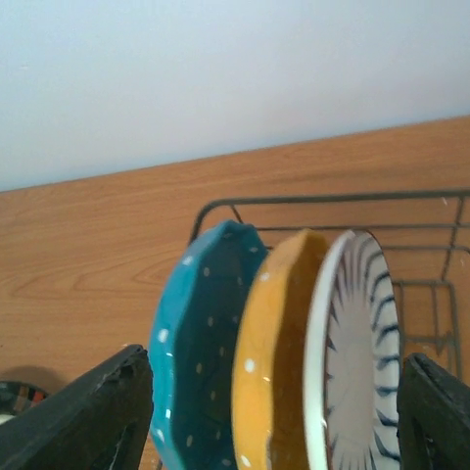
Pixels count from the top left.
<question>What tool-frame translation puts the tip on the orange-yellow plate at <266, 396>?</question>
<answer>I'd say 0.2 in to the left, 3.3 in down and 2.3 in forward.</answer>
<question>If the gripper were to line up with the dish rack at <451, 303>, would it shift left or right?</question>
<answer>Right for the dish rack.</answer>
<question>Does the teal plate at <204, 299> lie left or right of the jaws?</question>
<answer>Should be left.</answer>
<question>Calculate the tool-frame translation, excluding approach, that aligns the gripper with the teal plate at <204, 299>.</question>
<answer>To line the gripper up with the teal plate at <204, 299> in its own frame, it should move 1.8 in to the left and 3.0 in down.</answer>
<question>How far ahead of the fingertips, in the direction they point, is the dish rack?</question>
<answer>Roughly 8.8 in ahead of the tips.</answer>
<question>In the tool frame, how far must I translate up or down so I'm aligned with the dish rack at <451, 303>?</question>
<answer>The up/down move of the end effector in its own frame that lines it up with the dish rack at <451, 303> is 6.1 in down.</answer>
